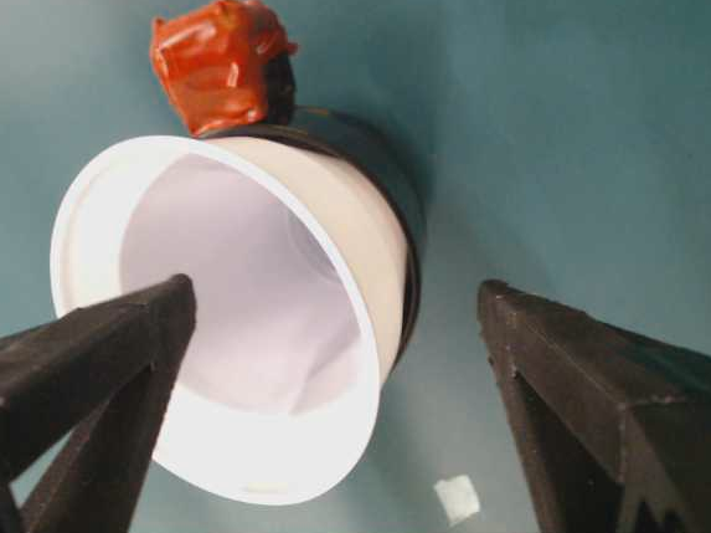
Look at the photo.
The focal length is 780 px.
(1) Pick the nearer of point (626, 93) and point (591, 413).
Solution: point (591, 413)
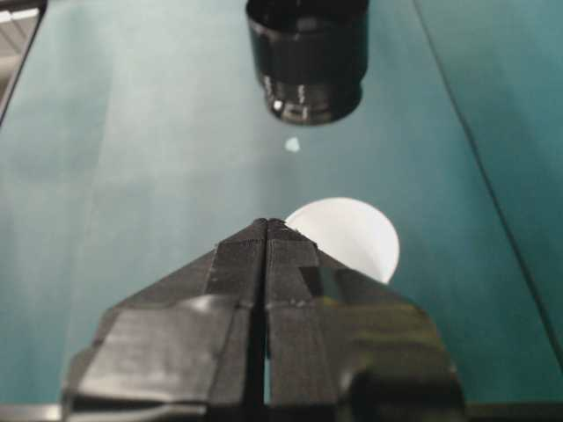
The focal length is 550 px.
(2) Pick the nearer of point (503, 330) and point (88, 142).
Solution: point (503, 330)
